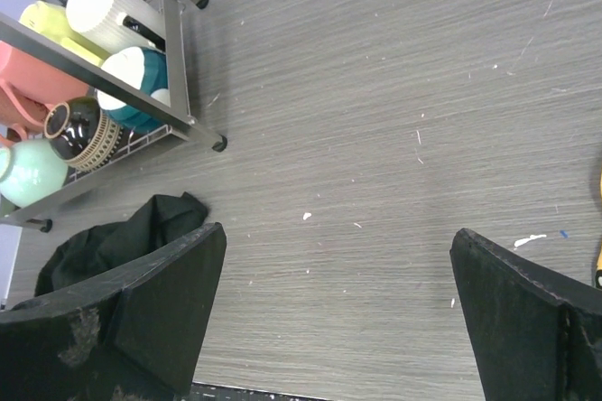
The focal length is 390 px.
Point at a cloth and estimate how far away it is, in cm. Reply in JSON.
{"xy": [105, 247], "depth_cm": 49.6}
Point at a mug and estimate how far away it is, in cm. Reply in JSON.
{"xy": [110, 14], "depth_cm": 48.5}
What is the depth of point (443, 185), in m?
0.393
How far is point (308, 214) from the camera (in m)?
0.451
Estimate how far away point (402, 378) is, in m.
0.366
